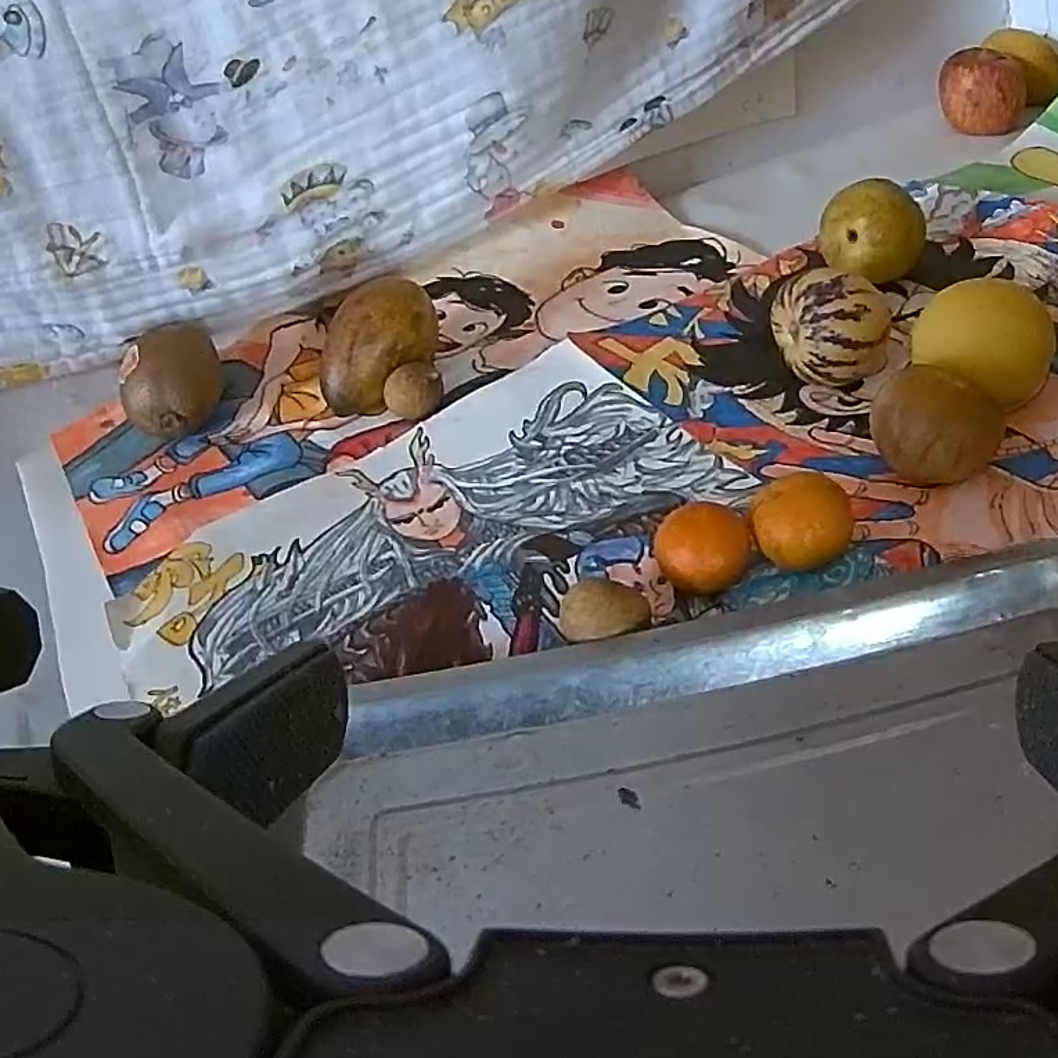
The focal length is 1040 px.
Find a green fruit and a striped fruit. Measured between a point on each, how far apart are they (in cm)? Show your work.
Green fruit: pixel (868, 227), depth ≈ 50.1 cm
Striped fruit: pixel (831, 316), depth ≈ 43.5 cm
Difference in the image plane ≈ 5.7 cm
Depth difference = 50.1 − 43.5 = 6.6 cm
Total distance = √(difference in the image plane² + depth difference²) = √(5.7² + 6.6²) = 8.7 cm
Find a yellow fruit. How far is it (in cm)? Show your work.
Position in the image: (988, 338)
Opposite edges: (928, 304), (1050, 368)
Apparent size = √((1050 − 928)² + (368 − 304)²) = 138 px
Actual size ≈ 5.8 cm
Distance = focal length × actual size / apparent size = 1040 × 5.8 / 138 = 43.7 cm
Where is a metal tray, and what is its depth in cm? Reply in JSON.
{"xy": [809, 776], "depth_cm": 29.1}
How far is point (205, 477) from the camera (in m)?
0.46
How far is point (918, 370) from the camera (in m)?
0.39
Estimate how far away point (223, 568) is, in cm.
38.9
